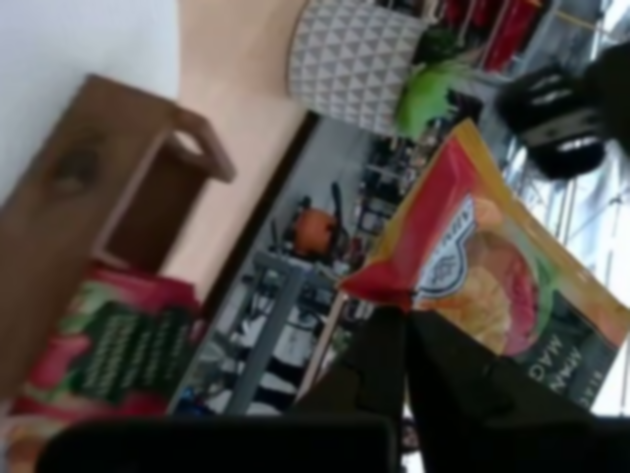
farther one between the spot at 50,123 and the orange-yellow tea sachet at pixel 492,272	spot at 50,123
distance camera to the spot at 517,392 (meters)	0.061
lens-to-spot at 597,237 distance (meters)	3.436
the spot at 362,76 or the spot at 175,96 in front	spot at 175,96
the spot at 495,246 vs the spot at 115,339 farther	spot at 115,339
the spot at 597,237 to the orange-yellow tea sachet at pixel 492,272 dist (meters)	3.979
